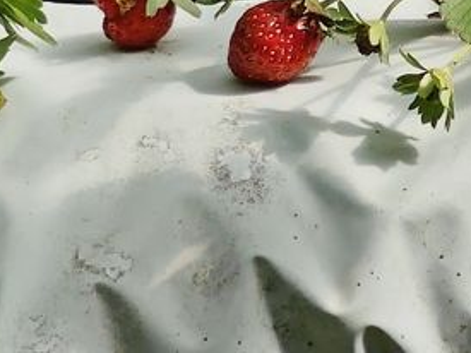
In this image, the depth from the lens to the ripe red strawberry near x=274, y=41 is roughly 630 millimetres.
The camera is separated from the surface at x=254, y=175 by 616 millimetres.
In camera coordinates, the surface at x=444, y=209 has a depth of 612 millimetres.
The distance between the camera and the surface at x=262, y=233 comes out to 609 millimetres.
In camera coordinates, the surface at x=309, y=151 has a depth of 620 millimetres.
